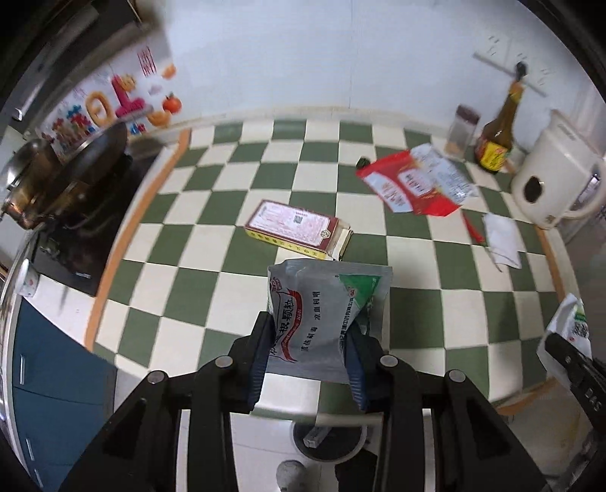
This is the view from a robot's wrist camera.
What distance is the spot at (355,158) from the camera at?
Answer: 402 mm
I'd like the distance from the camera to the checkered counter at (227,287). If it isn't there, say 'not visible'.
Answer: 289 mm
Do you see a round trash bin anywhere?
Answer: Yes
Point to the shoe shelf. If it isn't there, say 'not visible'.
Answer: not visible
Does the photo show a silver sachet?
Answer: Yes
How far is the spot at (133,205) from me, looking through this camera?
Answer: 380 mm
